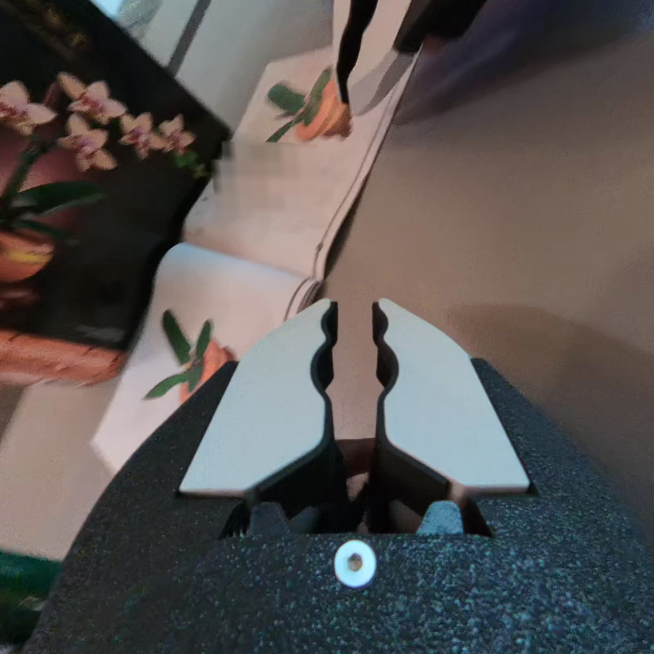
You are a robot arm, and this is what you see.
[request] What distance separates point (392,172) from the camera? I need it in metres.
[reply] Maybe 0.213 m.
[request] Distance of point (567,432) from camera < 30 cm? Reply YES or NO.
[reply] YES
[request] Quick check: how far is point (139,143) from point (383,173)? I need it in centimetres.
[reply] I'd say 20.7 cm.
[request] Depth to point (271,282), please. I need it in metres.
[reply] Somewhere near 0.246 m.
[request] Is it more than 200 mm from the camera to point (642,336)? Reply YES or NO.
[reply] NO
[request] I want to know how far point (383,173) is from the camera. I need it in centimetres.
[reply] Approximately 21.6 cm.
